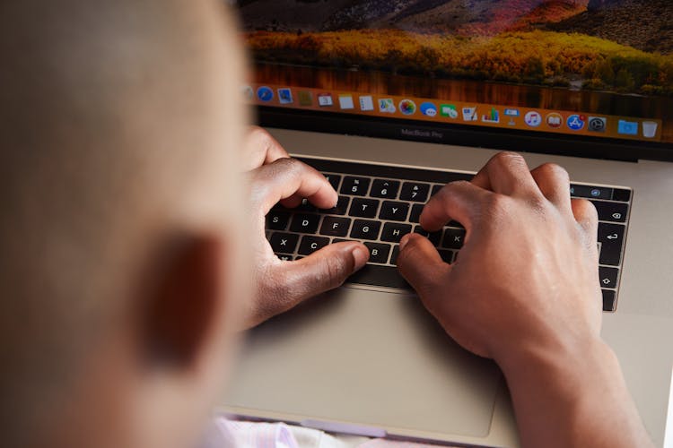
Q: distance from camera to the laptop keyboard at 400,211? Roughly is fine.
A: 750 mm.
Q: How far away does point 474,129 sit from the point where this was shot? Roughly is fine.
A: 783 mm.
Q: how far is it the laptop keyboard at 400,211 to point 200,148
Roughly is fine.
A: 331 mm.
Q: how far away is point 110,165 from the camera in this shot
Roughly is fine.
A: 413 mm.
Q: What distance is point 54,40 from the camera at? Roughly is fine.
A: 412 mm.
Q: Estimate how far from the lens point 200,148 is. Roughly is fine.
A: 431 mm.
